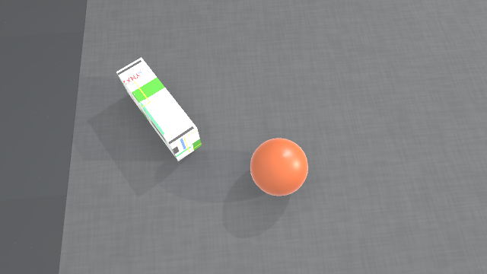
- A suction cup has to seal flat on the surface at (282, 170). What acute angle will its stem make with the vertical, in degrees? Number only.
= 25
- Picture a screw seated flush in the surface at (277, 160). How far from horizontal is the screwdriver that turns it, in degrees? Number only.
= 79
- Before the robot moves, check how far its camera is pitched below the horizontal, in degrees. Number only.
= 66
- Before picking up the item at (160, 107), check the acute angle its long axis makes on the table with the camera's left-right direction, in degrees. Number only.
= 52
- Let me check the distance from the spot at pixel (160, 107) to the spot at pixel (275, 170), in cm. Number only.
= 15
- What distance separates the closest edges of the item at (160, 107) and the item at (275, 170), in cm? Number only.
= 7
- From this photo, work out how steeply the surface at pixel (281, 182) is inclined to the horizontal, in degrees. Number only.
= 50
